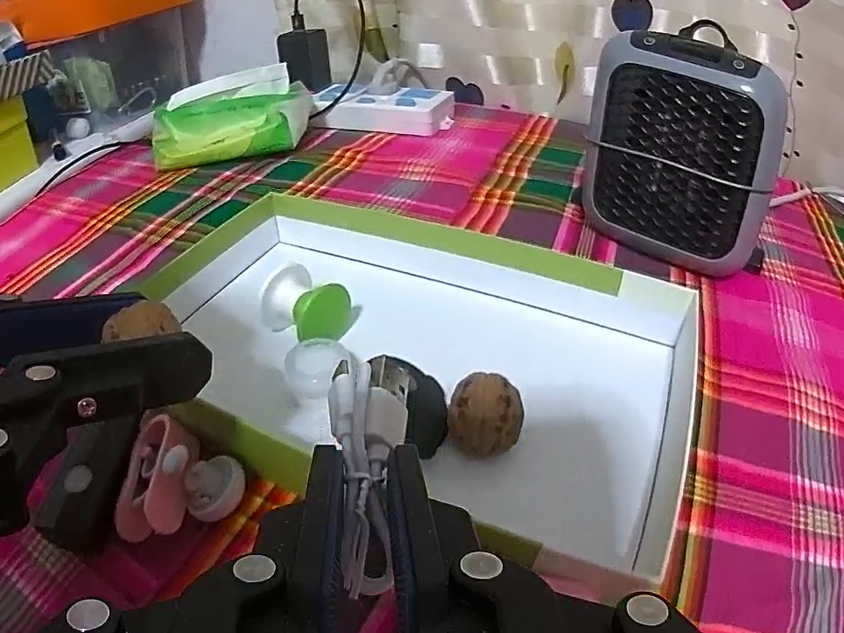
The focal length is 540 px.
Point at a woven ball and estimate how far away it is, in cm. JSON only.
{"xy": [485, 404], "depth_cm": 18.9}
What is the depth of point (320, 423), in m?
0.22
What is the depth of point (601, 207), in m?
0.30
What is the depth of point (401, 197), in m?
0.37
